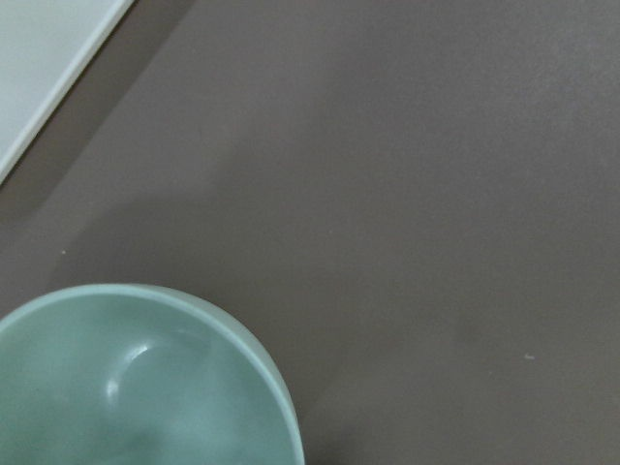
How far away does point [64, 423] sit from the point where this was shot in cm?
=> 19.3 cm
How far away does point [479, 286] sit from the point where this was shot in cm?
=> 20.0 cm
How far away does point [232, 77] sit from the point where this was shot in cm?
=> 20.0 cm
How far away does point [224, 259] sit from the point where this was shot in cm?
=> 20.6 cm
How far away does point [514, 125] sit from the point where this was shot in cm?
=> 19.3 cm
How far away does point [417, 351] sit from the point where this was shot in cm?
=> 20.4 cm
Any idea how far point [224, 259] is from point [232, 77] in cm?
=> 8.2 cm
